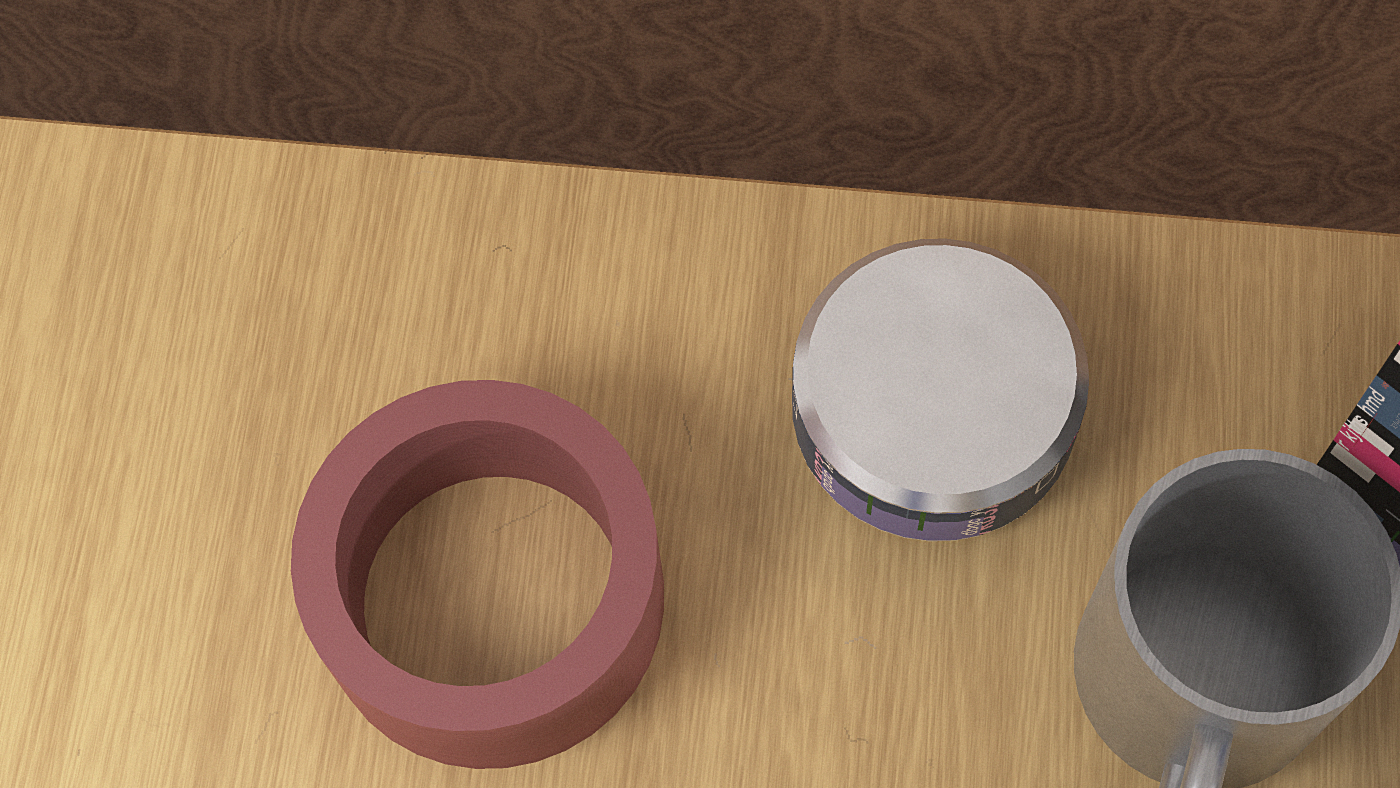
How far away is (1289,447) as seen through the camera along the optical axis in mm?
680

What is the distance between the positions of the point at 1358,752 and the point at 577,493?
0.769 feet

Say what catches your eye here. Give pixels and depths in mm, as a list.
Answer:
- can (938, 389): 652 mm

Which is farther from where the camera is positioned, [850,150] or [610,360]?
[850,150]

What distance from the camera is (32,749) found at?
65.8cm

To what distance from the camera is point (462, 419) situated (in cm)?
63.9

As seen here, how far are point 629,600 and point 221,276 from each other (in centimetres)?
18.3

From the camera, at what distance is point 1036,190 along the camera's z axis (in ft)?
3.77

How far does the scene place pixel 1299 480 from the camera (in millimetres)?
596

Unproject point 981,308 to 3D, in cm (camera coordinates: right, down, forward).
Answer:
(8.1, -2.5, 66.1)

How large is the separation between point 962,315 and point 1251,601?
0.12 metres

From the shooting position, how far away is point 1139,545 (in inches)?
25.01

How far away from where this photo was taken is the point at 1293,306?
69.7cm

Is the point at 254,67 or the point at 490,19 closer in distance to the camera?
the point at 490,19

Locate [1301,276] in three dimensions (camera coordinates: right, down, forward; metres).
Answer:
(0.184, -0.036, 0.700)

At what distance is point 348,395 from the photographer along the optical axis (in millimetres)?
695

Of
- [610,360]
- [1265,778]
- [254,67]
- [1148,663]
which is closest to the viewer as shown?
[1148,663]

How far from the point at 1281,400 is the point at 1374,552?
0.347ft
